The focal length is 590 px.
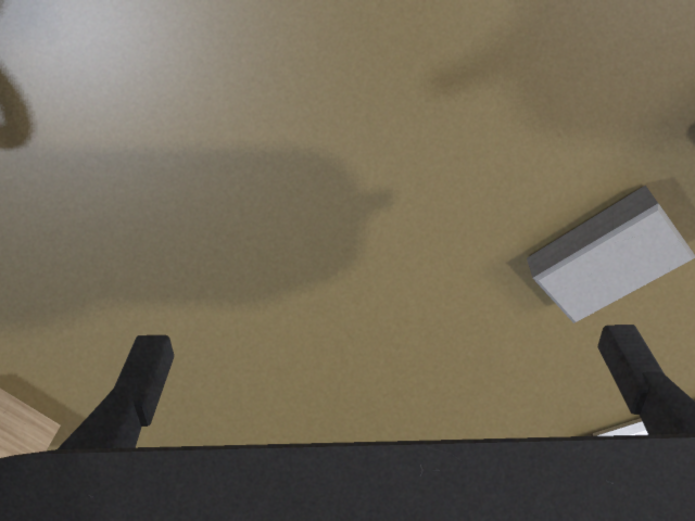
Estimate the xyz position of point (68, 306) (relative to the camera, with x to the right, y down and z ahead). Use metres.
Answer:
(-0.127, 0.021, 0.275)

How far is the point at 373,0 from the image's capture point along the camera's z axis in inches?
7.40

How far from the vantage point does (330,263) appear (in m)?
0.250

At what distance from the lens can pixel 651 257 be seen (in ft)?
0.713

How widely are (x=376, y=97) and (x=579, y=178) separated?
8.2 cm

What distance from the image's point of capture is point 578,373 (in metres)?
0.278

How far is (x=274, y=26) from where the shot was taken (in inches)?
7.68

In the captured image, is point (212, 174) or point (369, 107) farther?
point (212, 174)

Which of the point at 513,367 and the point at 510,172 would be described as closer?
the point at 510,172

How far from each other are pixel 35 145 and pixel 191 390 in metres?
0.138

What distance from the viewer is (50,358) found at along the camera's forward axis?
0.971ft

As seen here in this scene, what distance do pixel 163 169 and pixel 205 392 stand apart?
126mm

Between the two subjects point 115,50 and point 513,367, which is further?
point 513,367

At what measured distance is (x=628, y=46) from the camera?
0.190 meters

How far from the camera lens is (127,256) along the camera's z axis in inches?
10.05

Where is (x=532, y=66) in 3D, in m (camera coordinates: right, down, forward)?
(0.062, -0.065, 0.196)

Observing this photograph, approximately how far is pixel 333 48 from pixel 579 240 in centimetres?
11.6

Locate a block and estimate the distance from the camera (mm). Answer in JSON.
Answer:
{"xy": [609, 255], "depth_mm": 218}
